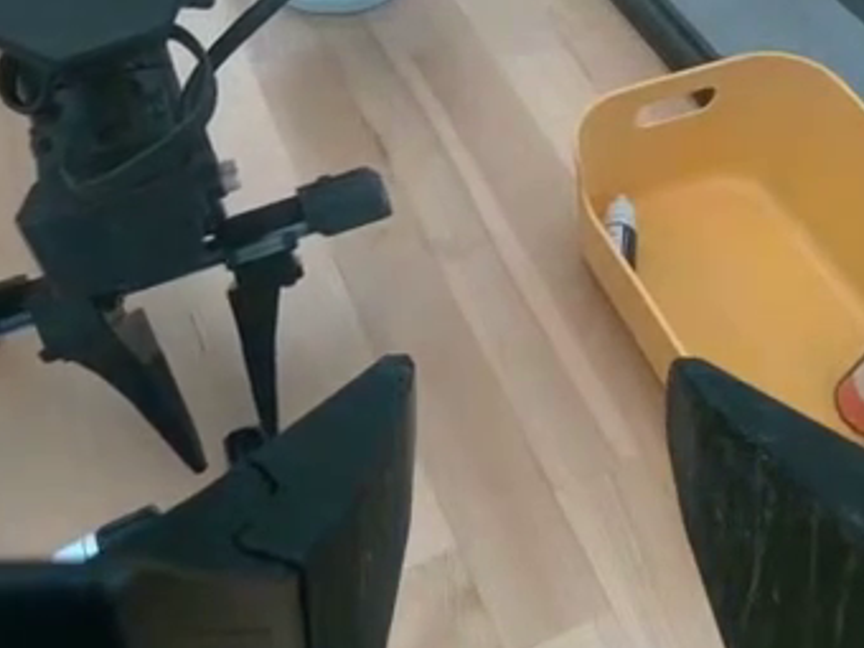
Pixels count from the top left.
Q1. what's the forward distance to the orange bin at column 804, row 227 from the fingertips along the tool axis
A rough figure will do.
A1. 32 cm

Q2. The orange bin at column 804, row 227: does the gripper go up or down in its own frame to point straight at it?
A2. down

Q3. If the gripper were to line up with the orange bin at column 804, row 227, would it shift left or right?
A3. right

